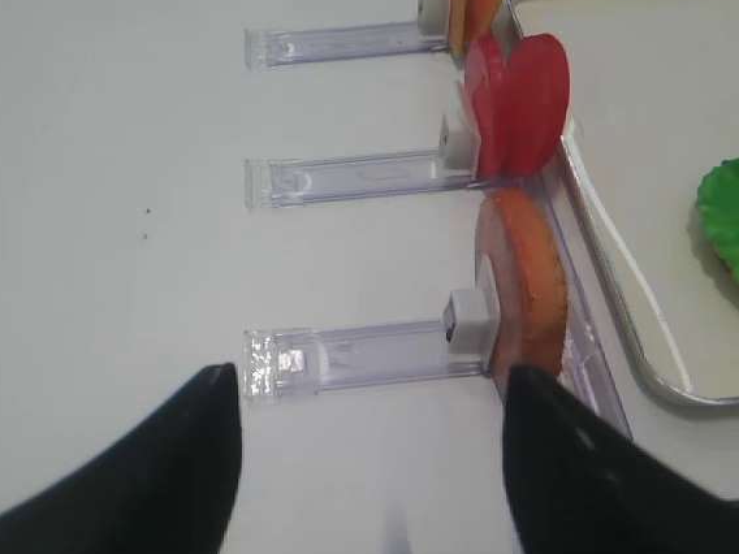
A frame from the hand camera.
| measured depth of pixel <217, 343> | 34.9 centimeters |
| closer to viewer pixel <208, 59> vs pixel <541, 356> | pixel <541, 356> |
| distance from camera to pixel <403, 143> | 42.7 centimeters |
